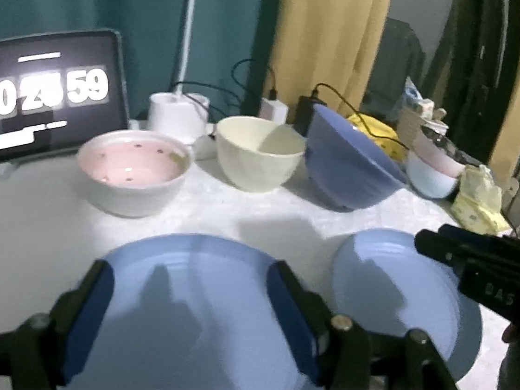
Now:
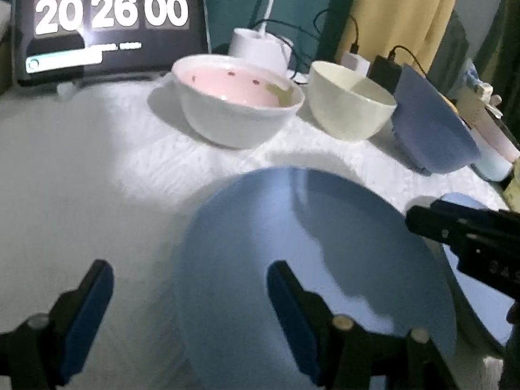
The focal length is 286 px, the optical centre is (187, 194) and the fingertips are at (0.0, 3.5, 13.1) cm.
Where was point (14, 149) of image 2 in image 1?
out of view
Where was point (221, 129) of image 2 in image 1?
[118, 204]
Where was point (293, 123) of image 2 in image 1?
[200, 183]
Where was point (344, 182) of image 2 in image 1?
[226, 241]
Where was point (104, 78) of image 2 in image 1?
[37, 155]
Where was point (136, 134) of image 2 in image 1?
[58, 209]
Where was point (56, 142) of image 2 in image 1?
out of view
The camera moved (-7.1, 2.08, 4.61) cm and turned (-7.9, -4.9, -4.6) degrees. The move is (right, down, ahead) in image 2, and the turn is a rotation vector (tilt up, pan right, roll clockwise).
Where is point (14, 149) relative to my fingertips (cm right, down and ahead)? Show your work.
Same point in image 1: out of view, so can't triangulate
Depth by eye ≈ 22.1 cm
Right of the camera ≈ -15.7 cm
Down from the camera ≈ -4.1 cm
From the fingertips = (right, down, depth) − fingertips = (-15.7, -4.1, 22.1) − (0.0, 3.5, 13.1) = (-15.7, -7.6, 9.0) cm
If I closed now, would that point be between the fingertips? no
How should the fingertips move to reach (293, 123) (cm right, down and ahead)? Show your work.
Same point in image 1: (200, 183)
Lens distortion: too large to triangulate
Depth by eye ≈ 31.1 cm
Right of the camera ≈ 12.4 cm
Down from the camera ≈ -8.2 cm
From the fingertips = (right, down, depth) − fingertips = (12.4, -8.2, 31.1) − (0.0, 3.5, 13.1) = (12.4, -11.7, 18.0) cm
If I closed now, would that point be between the fingertips? no
